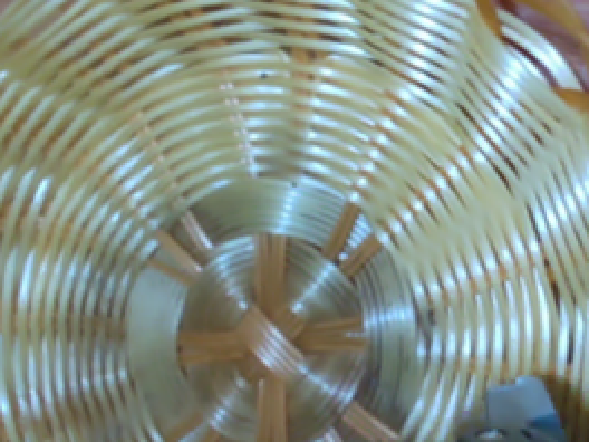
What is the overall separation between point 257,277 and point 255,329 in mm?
13

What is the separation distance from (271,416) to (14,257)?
0.078 meters

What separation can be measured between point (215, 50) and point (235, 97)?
12 millimetres

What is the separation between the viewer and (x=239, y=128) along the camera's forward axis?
25.1 cm

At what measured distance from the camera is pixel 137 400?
0.884 feet

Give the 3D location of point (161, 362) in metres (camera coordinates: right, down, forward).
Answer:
(-0.033, 0.036, 0.266)

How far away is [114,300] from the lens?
27.0cm

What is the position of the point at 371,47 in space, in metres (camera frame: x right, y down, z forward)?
(0.017, -0.039, 0.229)

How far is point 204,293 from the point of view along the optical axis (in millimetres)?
260

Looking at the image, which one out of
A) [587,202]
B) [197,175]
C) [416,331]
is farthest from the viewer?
[197,175]

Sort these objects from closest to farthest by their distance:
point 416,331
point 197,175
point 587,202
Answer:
point 587,202, point 416,331, point 197,175

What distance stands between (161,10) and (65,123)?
0.133 feet

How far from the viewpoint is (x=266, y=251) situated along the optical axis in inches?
9.89

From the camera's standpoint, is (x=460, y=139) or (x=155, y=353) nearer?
(x=460, y=139)

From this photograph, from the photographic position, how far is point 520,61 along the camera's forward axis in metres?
0.205

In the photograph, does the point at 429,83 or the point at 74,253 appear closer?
the point at 429,83

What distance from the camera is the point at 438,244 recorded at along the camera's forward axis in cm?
23.0

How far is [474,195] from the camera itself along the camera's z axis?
223 millimetres

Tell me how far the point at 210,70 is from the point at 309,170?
0.113 feet

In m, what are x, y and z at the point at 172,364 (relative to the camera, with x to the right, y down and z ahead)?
(-0.030, 0.036, 0.265)

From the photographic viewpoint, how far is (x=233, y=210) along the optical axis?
25.5cm
